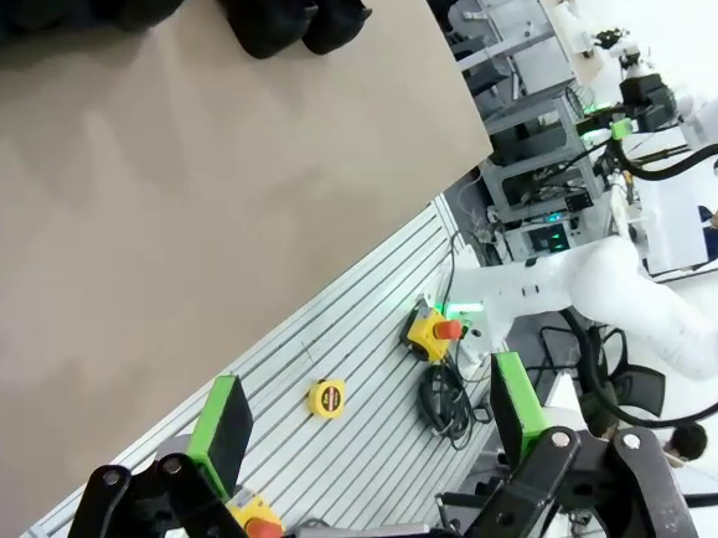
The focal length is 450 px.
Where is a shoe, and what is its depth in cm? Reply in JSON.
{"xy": [340, 17], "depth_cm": 55.7}
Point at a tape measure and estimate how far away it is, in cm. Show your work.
Pixel: (326, 396)
Edges: (326, 379), (326, 418)
Apparent span = 418 - 379 = 39 px
True span ≈ 6.1 cm
Distance from the camera = focal length * true span / apparent span = 450 * 6.1 / 39 = 70.4 cm
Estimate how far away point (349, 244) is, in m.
0.599
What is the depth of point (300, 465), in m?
0.637
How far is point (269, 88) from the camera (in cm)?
54.6
